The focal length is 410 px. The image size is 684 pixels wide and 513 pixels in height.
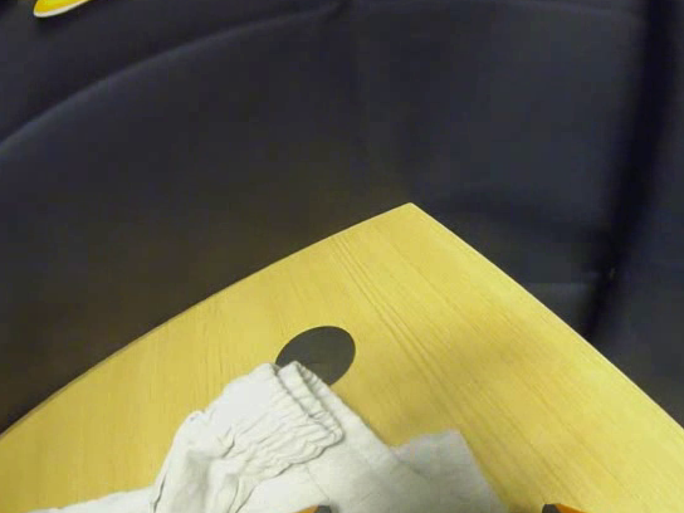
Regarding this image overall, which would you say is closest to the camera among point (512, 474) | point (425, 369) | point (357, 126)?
point (512, 474)

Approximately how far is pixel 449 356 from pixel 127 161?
28.2 cm

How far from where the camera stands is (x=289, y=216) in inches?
14.09

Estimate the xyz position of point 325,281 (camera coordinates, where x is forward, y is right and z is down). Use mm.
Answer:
(339, -14, 23)

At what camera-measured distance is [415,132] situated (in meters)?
0.35

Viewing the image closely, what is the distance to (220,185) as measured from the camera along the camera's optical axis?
311 mm

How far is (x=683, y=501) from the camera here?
0.11m

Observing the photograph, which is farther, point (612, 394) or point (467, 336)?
point (467, 336)

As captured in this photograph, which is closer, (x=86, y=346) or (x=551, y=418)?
(x=551, y=418)

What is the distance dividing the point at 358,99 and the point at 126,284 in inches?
10.11

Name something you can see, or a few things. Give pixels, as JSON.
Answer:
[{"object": "gathered waist", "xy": [273, 415]}]

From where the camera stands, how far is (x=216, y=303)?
0.36 metres

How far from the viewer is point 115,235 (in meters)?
0.29

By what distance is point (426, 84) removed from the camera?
1.049ft

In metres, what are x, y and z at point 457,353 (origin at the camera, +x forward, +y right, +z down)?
(0.239, 0.072, 0.069)

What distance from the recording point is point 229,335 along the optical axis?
1.055 feet

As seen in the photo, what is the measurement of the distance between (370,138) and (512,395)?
25.9 cm

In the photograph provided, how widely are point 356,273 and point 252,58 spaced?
216 millimetres
